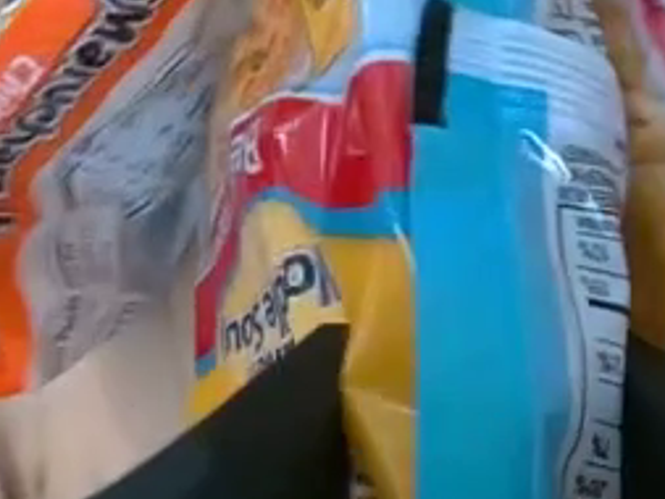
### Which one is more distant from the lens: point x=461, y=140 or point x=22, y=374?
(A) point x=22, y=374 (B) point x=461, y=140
(A) point x=22, y=374

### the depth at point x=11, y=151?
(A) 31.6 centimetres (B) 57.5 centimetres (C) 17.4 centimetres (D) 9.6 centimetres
(C) 17.4 centimetres

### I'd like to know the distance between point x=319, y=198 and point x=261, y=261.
1.7 centimetres

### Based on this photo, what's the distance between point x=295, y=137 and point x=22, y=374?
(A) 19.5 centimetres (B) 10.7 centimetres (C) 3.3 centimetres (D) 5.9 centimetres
(B) 10.7 centimetres

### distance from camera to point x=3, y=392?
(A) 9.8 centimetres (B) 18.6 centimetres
(B) 18.6 centimetres

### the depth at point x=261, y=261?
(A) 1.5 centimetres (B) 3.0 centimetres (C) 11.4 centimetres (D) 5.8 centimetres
(C) 11.4 centimetres

